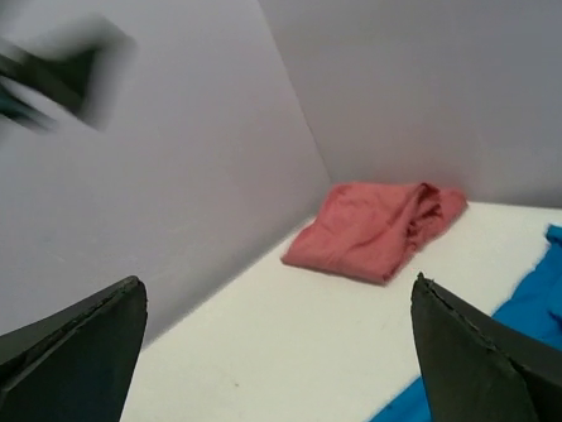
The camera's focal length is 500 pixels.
Tell which is farther away: point (3,387) or point (70,348).
Answer: point (70,348)
Tell which is farther away: point (303,106) or point (502,341).
Answer: point (303,106)
Tell which is farther away: point (109,391) or point (316,125).
Answer: point (316,125)
How far does point (502,341) sit from point (109,391) in millimetres? No need to be exact. Say it as you would aloud.
Answer: ninety millimetres
